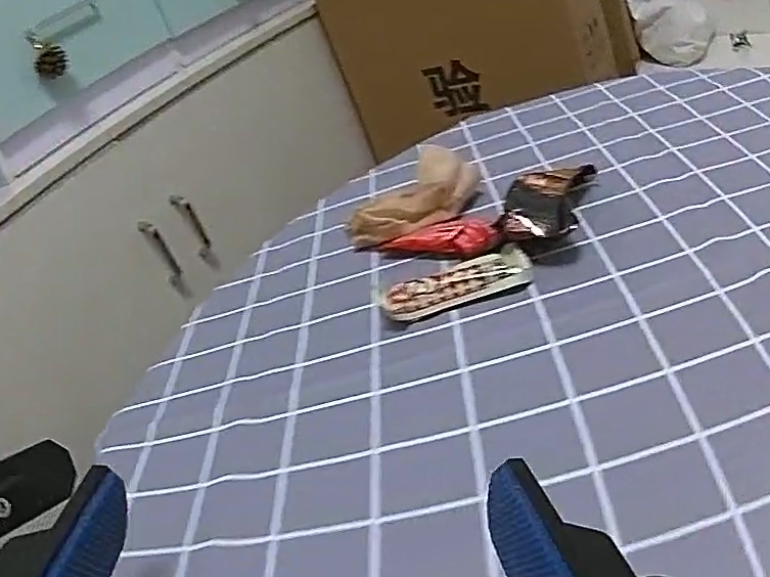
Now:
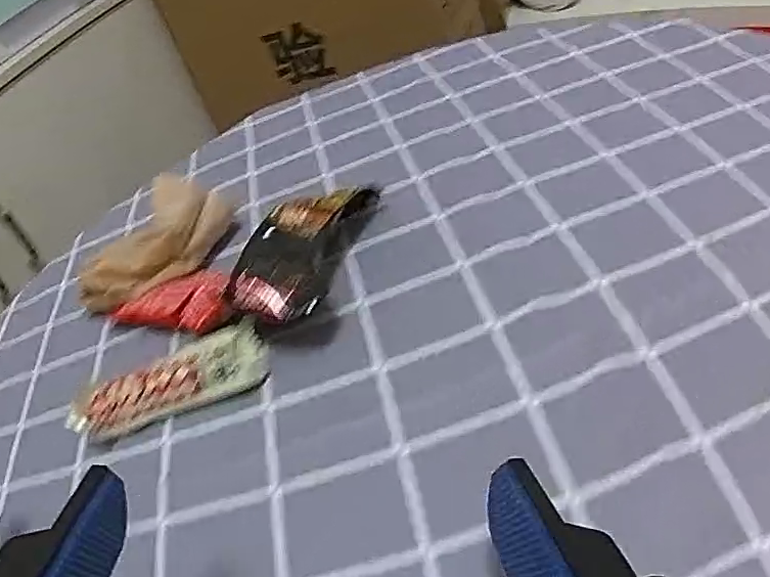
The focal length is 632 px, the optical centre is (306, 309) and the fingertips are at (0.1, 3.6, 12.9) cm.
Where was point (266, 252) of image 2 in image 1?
[521, 201]
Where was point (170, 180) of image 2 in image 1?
[435, 149]
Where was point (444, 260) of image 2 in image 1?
[649, 216]
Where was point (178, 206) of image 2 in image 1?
[445, 167]
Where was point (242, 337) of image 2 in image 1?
[512, 253]
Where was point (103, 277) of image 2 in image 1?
[381, 215]
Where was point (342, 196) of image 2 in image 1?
[569, 171]
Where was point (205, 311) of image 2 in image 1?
[475, 240]
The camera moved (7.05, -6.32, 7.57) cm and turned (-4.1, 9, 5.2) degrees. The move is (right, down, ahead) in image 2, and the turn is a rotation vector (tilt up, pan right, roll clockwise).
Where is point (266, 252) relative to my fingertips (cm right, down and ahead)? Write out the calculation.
Match in image 1: (521, 201)
Lens distortion: too large to triangulate
Estimated depth ≈ 24.2 cm
Right of the camera = (x - centre x) × depth / focal length = (266 - 306) × 24.2 / 632 = -1.5 cm
Down from the camera = (y - centre y) × depth / focal length = (252 - 309) × 24.2 / 632 = -2.2 cm
From the fingertips = (right, down, depth) - fingertips = (-1.5, -2.2, 24.2) - (0.1, 3.6, 12.9) = (-1.6, -5.8, 11.3) cm
Between the fingers? no
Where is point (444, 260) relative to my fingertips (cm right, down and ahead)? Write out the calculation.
Match in image 1: (649, 216)
Lens distortion: too large to triangulate
Estimated depth ≈ 22.5 cm
Right of the camera = (x - centre x) × depth / focal length = (444 - 306) × 22.5 / 632 = 4.9 cm
Down from the camera = (y - centre y) × depth / focal length = (260 - 309) × 22.5 / 632 = -1.7 cm
From the fingertips = (right, down, depth) - fingertips = (4.9, -1.7, 22.5) - (0.1, 3.6, 12.9) = (4.8, -5.3, 9.6) cm
Between the fingers? no
